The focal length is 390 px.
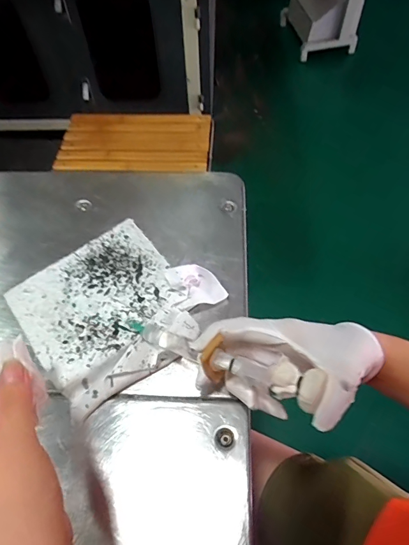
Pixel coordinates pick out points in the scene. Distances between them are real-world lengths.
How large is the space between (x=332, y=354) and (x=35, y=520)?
22.4 cm

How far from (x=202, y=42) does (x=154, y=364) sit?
1.333 metres

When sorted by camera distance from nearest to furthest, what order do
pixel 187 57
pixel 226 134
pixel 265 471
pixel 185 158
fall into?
pixel 265 471 → pixel 185 158 → pixel 187 57 → pixel 226 134

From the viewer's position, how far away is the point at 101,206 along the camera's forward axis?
0.490m

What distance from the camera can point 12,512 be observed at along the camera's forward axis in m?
0.202

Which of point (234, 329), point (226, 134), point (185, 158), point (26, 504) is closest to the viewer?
point (26, 504)

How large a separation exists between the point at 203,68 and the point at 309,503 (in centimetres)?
141.0

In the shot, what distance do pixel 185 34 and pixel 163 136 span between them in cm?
60.1

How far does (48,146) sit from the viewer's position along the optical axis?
173.9 centimetres

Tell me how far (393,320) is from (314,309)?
0.287m

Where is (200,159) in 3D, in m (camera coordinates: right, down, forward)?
(-0.010, -0.263, 0.921)

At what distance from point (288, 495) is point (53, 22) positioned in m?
1.460

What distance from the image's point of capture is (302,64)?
2037 mm

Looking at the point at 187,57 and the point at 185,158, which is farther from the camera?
the point at 187,57

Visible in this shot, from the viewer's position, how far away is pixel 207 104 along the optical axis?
1525 mm

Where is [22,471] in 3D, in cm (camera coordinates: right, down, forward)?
(-10.3, 11.3, 21.4)

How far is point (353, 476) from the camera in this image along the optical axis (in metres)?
0.465

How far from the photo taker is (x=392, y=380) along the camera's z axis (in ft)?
1.155

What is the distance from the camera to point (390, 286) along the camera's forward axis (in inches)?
55.72

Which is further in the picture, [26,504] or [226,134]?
[226,134]

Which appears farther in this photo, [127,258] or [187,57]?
[187,57]

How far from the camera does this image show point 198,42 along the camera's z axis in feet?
4.407

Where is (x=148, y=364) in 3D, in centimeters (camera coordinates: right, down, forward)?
(-5.2, 8.7, 35.9)
